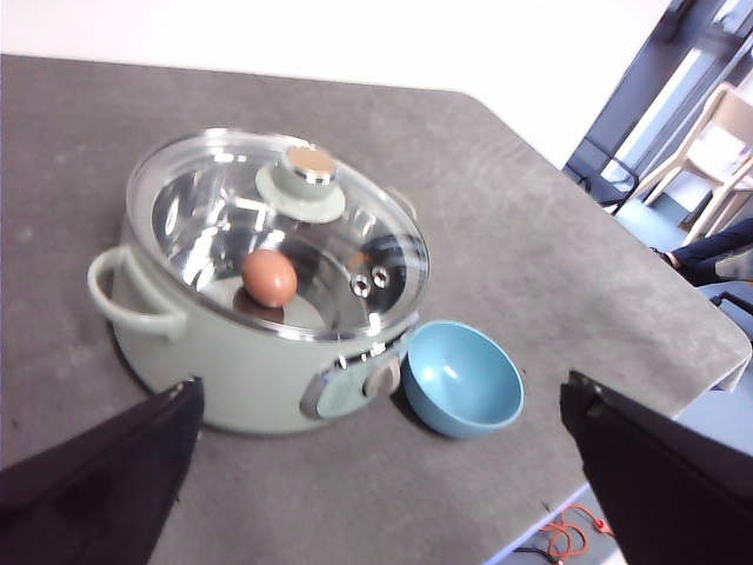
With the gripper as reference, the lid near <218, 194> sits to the left.
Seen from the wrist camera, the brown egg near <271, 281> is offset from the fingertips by 9.6 centimetres left.
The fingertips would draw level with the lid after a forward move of 33.4 centimetres.
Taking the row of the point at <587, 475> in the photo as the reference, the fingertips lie above it.
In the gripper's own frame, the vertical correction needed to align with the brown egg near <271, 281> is 8.4 centimetres down.
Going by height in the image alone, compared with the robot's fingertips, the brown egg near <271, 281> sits higher.
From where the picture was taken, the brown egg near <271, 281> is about 44.8 centimetres away.
